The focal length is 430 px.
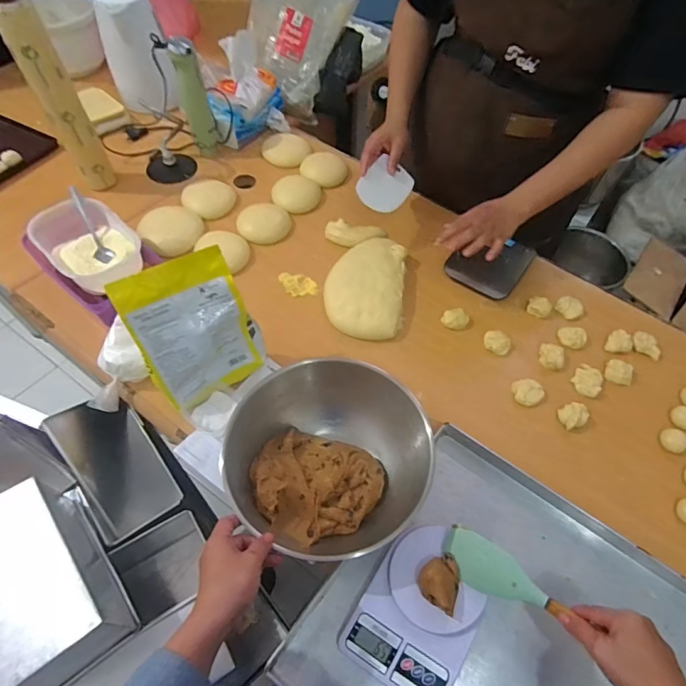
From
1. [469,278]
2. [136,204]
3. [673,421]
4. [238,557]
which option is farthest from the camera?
[136,204]

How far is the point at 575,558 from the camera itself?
0.54m

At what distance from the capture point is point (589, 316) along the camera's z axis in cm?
79.6

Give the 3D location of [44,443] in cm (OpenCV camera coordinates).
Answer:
(-49.1, 17.1, 72.3)

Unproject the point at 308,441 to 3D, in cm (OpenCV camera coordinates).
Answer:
(-4.9, 14.7, 61.9)

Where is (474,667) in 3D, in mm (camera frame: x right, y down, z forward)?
(162, 399, 481)

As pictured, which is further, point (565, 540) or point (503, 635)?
point (565, 540)

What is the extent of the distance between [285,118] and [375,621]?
111.9 cm

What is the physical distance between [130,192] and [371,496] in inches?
33.44

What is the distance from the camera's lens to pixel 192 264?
612 mm

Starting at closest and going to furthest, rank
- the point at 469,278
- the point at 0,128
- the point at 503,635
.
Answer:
the point at 503,635 → the point at 469,278 → the point at 0,128

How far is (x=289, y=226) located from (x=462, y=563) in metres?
0.71

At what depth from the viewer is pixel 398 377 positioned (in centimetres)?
72.2

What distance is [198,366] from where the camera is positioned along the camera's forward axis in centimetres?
65.8

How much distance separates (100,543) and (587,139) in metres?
1.03

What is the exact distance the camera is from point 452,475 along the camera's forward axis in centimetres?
60.2

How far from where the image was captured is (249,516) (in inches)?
21.11

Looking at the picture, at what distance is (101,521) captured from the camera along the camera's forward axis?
0.72 metres

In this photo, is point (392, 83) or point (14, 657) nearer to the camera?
point (14, 657)

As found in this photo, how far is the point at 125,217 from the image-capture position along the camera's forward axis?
3.065 ft

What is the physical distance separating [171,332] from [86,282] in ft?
0.81

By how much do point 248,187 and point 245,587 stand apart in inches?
33.01

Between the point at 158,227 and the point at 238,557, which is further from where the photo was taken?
the point at 158,227
